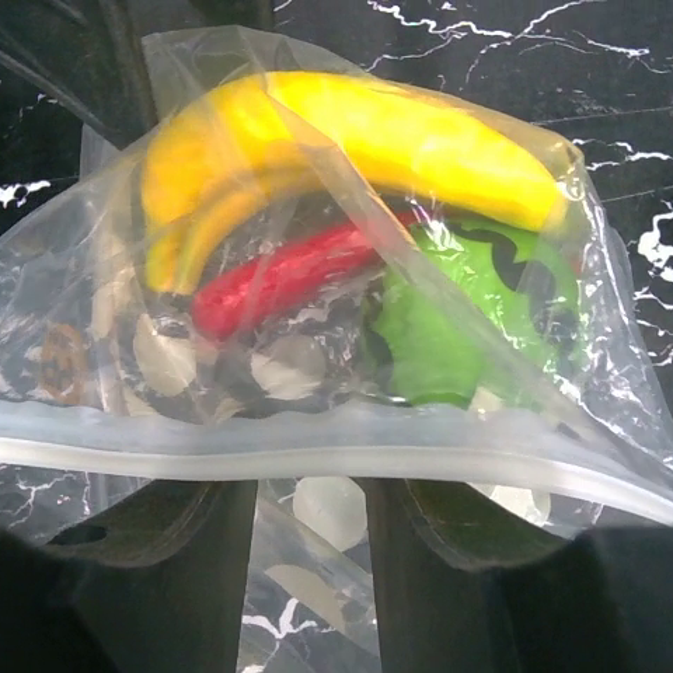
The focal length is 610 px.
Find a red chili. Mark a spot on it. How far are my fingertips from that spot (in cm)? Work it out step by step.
Where the fingertips would meet: at (308, 420), depth ≈ 14.9 cm
Red chili: at (279, 279), depth ≈ 19.7 cm
Forward = object depth - fingertip depth = 19.7 - 14.9 = 4.8 cm
Right of the fingertips ≈ -1.0 cm
Down from the fingertips ≈ -3.9 cm
Distance = √(forward² + right² + down²) = √(4.8² + (-1.0)² + (-3.9)²) = 6.3 cm
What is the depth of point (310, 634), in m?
0.257
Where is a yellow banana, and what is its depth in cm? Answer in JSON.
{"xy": [226, 153], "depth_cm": 20.1}
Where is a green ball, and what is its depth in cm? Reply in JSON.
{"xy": [506, 267], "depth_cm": 19.3}
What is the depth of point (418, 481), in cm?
9.8
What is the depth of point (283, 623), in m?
0.259
